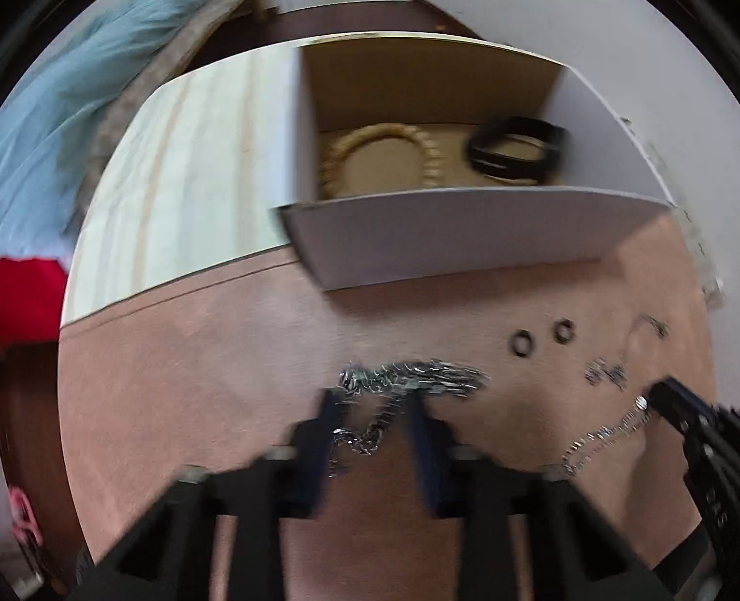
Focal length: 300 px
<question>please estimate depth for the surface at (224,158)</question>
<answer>The surface at (224,158) appears at a camera distance of 17.1 centimeters.</answer>
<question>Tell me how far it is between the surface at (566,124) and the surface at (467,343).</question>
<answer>The distance separating the surface at (566,124) and the surface at (467,343) is roughly 16.7 centimeters.</answer>
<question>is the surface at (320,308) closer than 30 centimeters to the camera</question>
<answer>Yes</answer>
